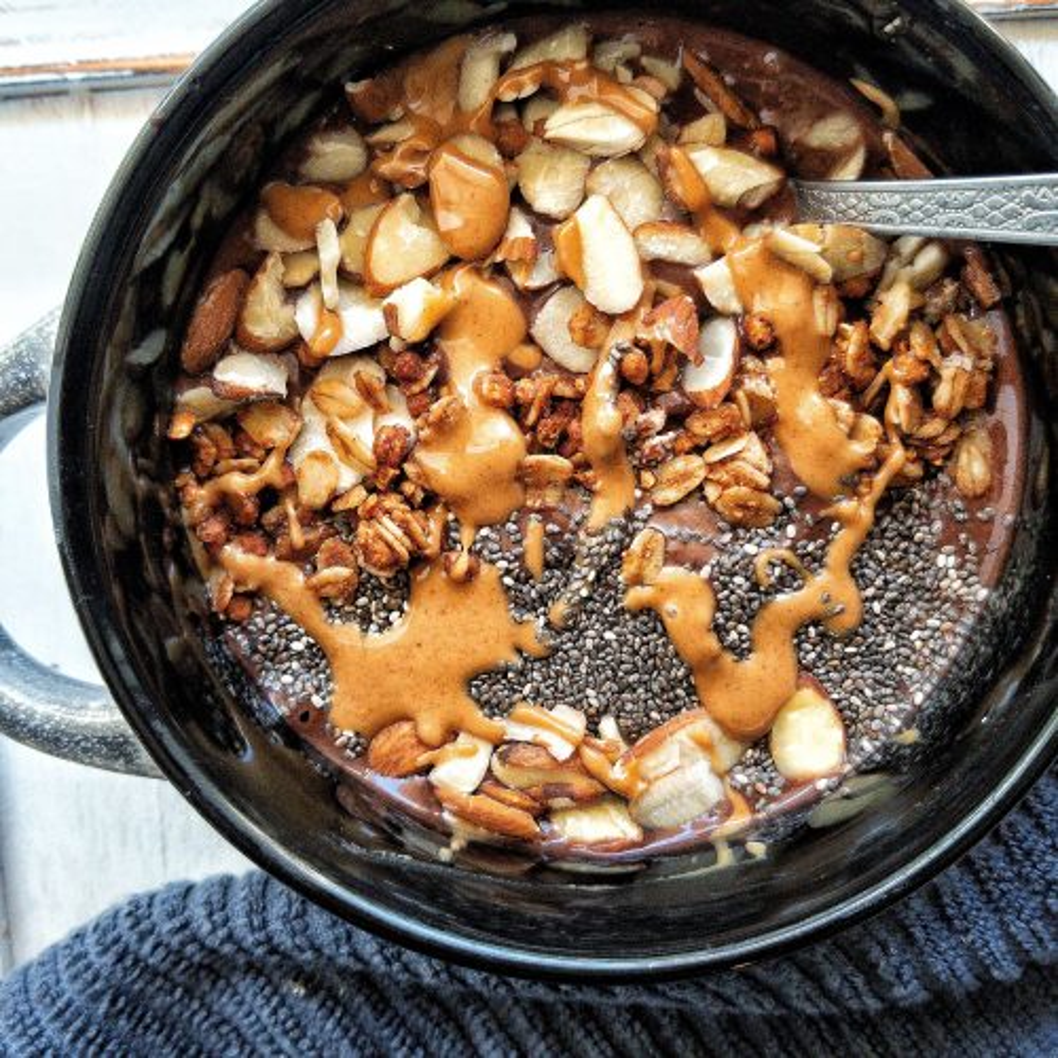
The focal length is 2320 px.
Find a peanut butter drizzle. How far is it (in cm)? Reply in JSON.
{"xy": [407, 648], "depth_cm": 37.5}
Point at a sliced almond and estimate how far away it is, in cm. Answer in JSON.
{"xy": [468, 195], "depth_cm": 36.5}
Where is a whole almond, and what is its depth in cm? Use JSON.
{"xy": [212, 320], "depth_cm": 37.1}
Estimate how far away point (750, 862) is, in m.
0.378
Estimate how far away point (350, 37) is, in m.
0.359
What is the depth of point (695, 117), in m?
0.373
